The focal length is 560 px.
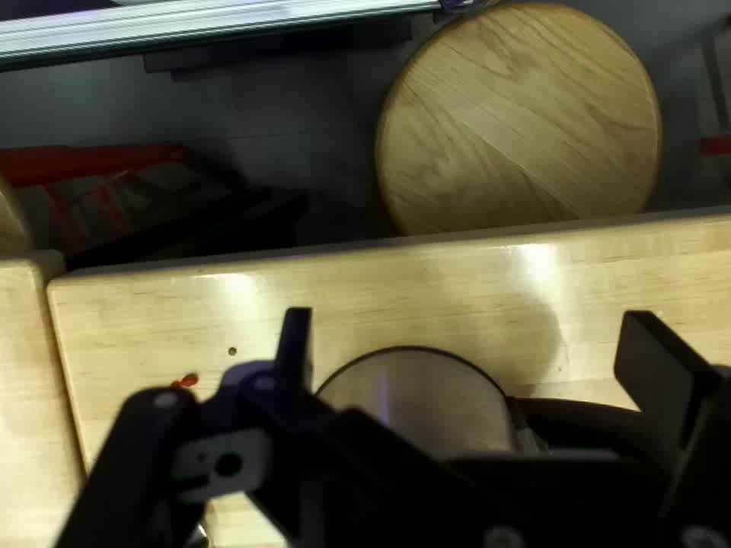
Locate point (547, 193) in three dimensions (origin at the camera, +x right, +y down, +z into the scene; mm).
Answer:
(226, -100, 692)

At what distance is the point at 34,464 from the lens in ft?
1.285

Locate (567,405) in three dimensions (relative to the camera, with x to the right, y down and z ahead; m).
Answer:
(0.118, 0.077, 0.327)

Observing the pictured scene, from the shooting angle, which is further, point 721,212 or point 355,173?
point 355,173

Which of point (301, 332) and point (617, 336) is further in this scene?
point (617, 336)

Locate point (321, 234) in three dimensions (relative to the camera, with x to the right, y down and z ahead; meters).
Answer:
(-0.108, -0.098, 1.370)

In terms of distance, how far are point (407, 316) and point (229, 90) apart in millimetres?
1088

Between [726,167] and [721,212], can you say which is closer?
[721,212]

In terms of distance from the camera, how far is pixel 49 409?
0.383 meters

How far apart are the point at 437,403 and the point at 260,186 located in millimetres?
1118

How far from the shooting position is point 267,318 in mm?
367

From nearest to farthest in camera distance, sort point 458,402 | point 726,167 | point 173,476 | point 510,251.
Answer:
point 173,476 → point 458,402 → point 510,251 → point 726,167

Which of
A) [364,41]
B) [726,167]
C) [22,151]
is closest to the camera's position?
[22,151]

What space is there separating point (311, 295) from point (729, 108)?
4.582ft

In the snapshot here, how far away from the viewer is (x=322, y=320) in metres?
0.366

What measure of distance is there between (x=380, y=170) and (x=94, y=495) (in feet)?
2.060

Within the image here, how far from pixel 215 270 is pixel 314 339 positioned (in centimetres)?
7.8

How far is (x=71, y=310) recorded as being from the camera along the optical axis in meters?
0.369

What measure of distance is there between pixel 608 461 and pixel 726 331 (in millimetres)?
329

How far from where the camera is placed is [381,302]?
0.363 meters

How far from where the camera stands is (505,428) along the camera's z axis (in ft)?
1.013

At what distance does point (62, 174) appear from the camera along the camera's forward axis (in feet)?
2.607

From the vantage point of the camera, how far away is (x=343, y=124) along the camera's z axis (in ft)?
4.324
